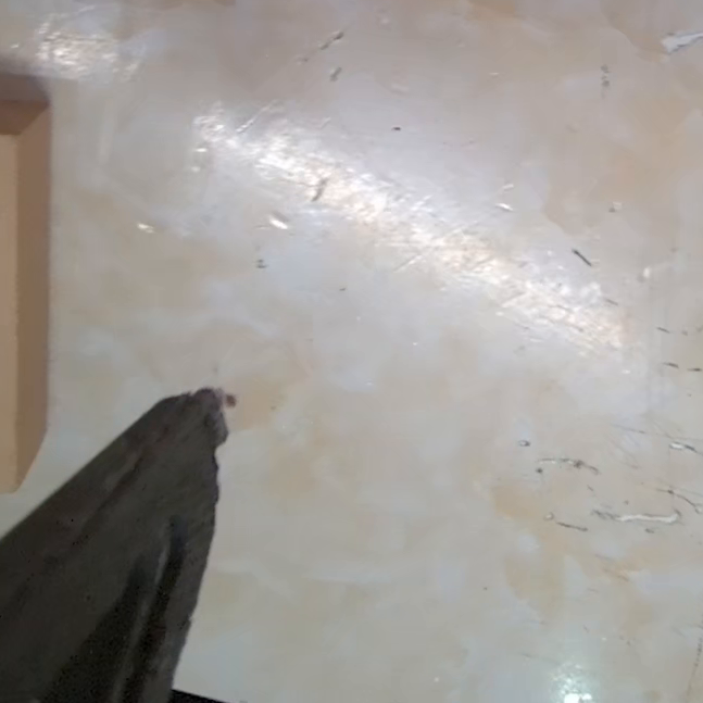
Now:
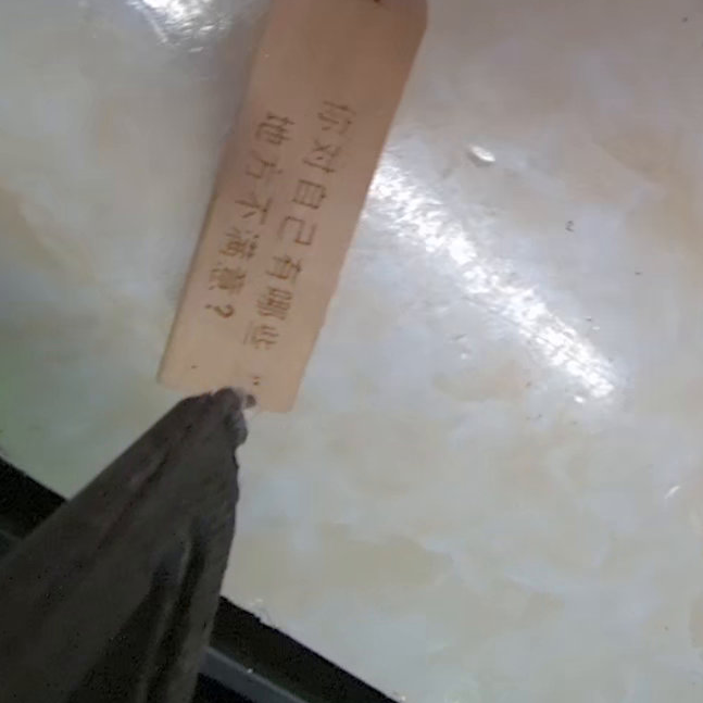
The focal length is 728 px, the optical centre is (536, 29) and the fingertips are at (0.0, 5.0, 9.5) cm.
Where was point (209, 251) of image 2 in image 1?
out of view
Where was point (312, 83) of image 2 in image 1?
out of view
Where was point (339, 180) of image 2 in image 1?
out of view
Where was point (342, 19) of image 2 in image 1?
out of view
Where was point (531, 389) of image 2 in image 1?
[276, 412]
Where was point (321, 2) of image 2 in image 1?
out of view
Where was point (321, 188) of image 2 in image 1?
out of view
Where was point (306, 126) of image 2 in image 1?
out of view
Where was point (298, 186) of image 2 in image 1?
out of view
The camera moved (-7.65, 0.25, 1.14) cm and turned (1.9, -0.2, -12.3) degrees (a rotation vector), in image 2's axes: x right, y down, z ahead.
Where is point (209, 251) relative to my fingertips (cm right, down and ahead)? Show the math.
In image 1: out of view, so can't triangulate
Depth by eye ≈ 12.3 cm
Right of the camera ≈ -5.6 cm
Down from the camera ≈ 3.5 cm
From the fingertips = (right, down, depth) - fingertips = (-5.6, 3.5, 12.3) - (0.0, 5.0, 9.5) = (-5.6, -1.5, 2.8) cm
Would the fingertips close on that exact spot? no
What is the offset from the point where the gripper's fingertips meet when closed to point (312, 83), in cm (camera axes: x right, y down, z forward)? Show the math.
In image 1: out of view, so can't triangulate
Depth by eye ≈ 11.8 cm
Right of the camera = (x - centre x) × depth / focal length = (312 - 536) × 11.8 / 728 = -3.6 cm
Down from the camera = (y - centre y) × depth / focal length = (83 - 29) × 11.8 / 728 = 0.9 cm
From the fingertips = (right, down, depth) - fingertips = (-3.6, 0.9, 11.8) - (0.0, 5.0, 9.5) = (-3.6, -4.1, 2.3) cm
Would the fingertips close on that exact spot? no
